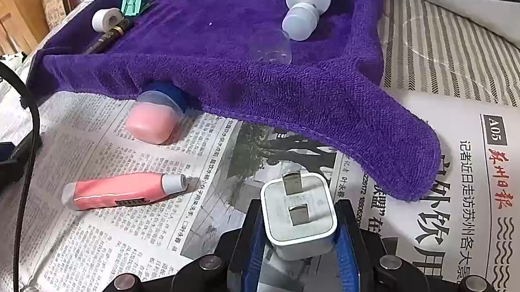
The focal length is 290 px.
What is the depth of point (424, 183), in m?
0.117
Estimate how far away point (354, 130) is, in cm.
12.9
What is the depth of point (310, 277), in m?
0.110
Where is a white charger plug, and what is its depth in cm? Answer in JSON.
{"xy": [300, 221], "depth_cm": 9.9}
